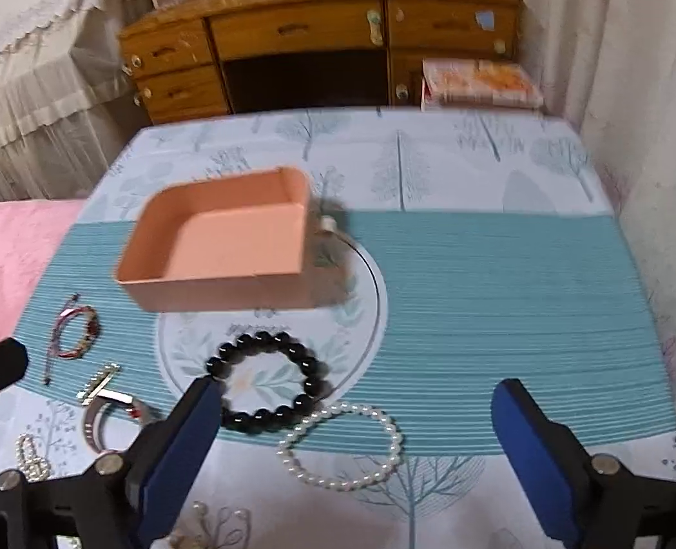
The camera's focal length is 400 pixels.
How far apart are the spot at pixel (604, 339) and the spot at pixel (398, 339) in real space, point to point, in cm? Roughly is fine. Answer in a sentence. The segment joining the spot at pixel (604, 339) and the spot at pixel (398, 339) has a length of 17 cm.
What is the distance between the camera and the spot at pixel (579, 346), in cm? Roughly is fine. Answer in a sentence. The distance between the lens and the spot at pixel (579, 346) is 27 cm.
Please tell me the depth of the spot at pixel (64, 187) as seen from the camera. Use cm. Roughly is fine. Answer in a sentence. The spot at pixel (64, 187) has a depth from the camera of 135 cm.
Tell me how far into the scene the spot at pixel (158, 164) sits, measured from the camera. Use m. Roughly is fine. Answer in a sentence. The depth of the spot at pixel (158, 164) is 0.49 m.
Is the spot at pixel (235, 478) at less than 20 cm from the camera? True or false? false
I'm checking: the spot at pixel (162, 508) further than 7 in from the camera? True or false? false
